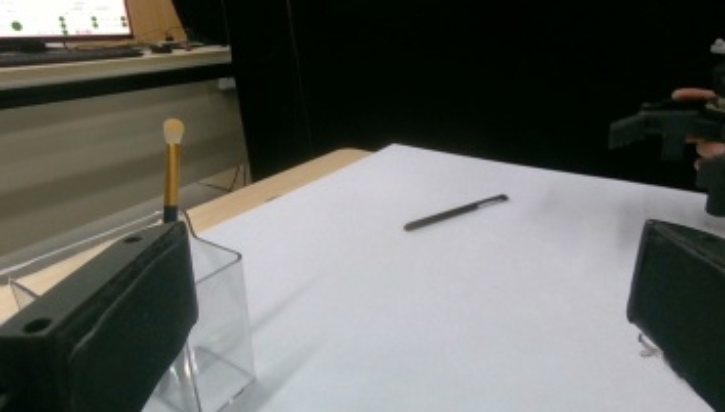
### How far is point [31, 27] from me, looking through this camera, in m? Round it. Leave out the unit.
1.47

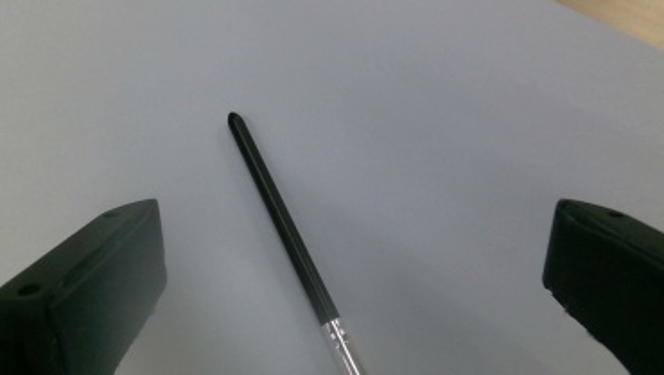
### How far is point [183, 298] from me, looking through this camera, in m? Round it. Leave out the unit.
0.14

